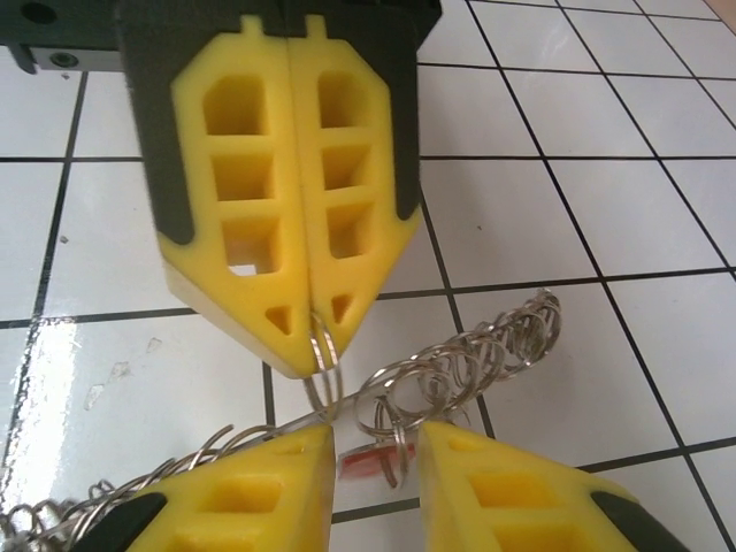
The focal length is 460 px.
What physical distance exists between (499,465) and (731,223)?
35.3 centimetres

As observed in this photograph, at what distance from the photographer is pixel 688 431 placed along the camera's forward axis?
23.3 cm

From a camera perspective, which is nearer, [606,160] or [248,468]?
[248,468]

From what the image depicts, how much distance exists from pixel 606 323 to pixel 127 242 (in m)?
0.265

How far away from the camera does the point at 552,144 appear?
331 mm

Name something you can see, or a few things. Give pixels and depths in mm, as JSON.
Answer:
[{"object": "keys", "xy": [374, 462], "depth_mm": 196}]

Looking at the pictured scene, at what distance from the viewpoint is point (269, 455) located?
7.6cm

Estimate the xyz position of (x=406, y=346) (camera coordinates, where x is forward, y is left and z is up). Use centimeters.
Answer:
(22.9, -2.0, -3.3)

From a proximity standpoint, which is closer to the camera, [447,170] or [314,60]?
[314,60]

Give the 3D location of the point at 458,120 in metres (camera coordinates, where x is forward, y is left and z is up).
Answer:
(0.326, -0.065, 0.116)

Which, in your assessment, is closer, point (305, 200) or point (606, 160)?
point (305, 200)

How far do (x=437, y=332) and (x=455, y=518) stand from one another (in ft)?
0.589

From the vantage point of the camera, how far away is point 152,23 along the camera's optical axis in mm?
69

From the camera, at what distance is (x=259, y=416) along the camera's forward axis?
19.9cm

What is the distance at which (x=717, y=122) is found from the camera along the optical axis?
38.4 cm

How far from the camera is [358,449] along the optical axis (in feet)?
0.639

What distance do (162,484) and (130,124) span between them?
262 mm

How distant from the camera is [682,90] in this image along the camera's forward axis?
400 mm
